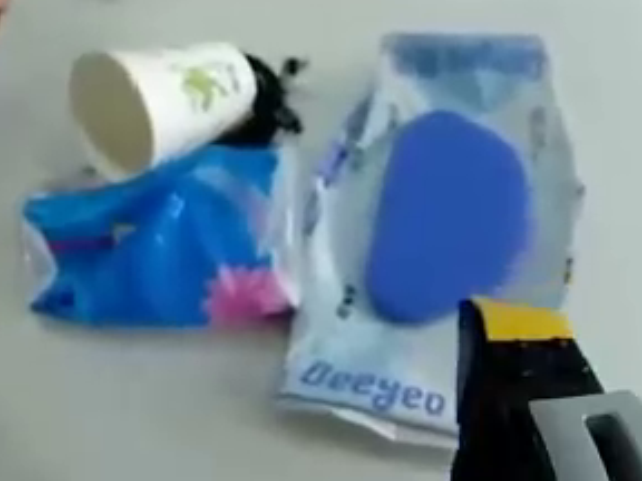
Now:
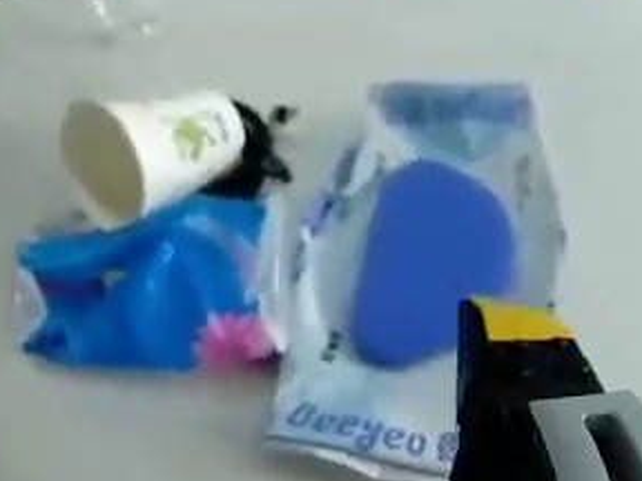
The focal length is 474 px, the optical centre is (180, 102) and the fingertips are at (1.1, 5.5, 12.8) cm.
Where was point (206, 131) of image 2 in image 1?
[217, 82]
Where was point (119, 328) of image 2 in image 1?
[128, 285]
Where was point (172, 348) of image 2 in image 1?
[183, 305]
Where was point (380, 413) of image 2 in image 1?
[396, 371]
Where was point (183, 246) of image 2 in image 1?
[193, 198]
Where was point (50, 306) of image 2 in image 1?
[59, 264]
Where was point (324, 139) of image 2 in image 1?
[335, 91]
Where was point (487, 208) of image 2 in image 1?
[502, 158]
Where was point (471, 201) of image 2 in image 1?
[486, 152]
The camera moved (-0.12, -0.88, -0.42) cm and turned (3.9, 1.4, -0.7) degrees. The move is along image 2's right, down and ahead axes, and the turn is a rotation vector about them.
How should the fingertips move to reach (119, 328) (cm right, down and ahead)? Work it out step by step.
Same point in image 1: (128, 285)
Lens distortion: too large to triangulate
Estimated depth ≈ 19.3 cm
Right of the camera ≈ -2.7 cm
Down from the camera ≈ 10.1 cm
From the fingertips = (right, down, depth) - fingertips = (-2.7, 10.1, 19.3) - (1.1, 5.5, 12.8) = (-3.8, 4.6, 6.5) cm
Would closing now pinch that exact spot? no
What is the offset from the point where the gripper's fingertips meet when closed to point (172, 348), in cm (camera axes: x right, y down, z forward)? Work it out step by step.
Same point in image 1: (183, 305)
Lens distortion: too large to triangulate
Estimated depth ≈ 18.4 cm
Right of the camera ≈ -0.4 cm
Down from the camera ≈ 10.6 cm
From the fingertips = (right, down, depth) - fingertips = (-0.4, 10.6, 18.4) - (1.1, 5.5, 12.8) = (-1.5, 5.1, 5.6) cm
Would closing now pinch that exact spot? no
